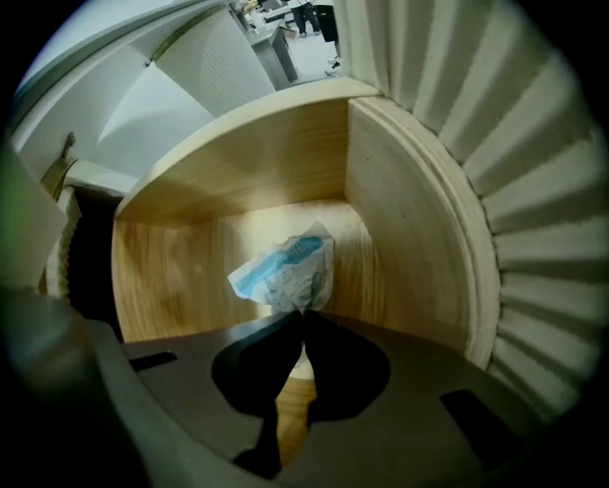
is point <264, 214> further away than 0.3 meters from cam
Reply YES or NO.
NO
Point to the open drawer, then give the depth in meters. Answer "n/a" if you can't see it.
<248, 172>, 0.080 meters
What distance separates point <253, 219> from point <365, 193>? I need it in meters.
about 0.115 meters
